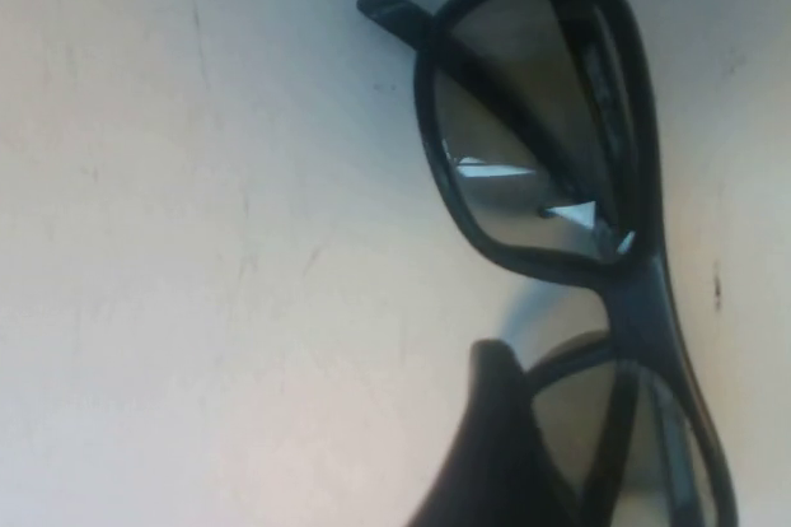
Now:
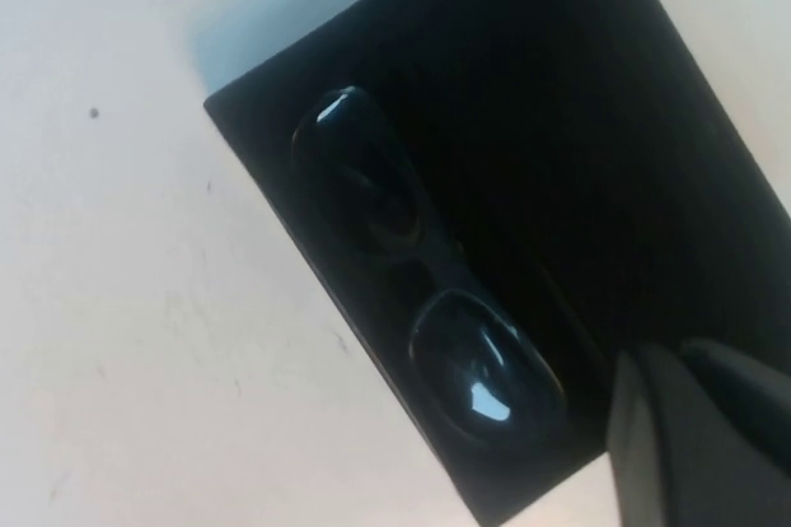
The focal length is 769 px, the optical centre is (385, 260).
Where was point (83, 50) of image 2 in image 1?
out of view
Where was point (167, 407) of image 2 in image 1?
out of view
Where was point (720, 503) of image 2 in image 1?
on the gripper
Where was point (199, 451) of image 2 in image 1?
out of view
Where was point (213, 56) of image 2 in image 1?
out of view
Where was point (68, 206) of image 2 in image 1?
out of view
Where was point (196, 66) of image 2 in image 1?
out of view
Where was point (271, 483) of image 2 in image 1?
out of view
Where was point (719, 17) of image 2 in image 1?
out of view
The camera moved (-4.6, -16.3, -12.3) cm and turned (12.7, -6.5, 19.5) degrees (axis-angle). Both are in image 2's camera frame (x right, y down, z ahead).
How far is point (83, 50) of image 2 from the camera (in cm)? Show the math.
In image 1: out of view, so can't triangulate
Estimated depth ≈ 28.1 cm
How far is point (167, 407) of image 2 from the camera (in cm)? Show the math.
In image 1: out of view, so can't triangulate
Estimated depth ≈ 28.0 cm
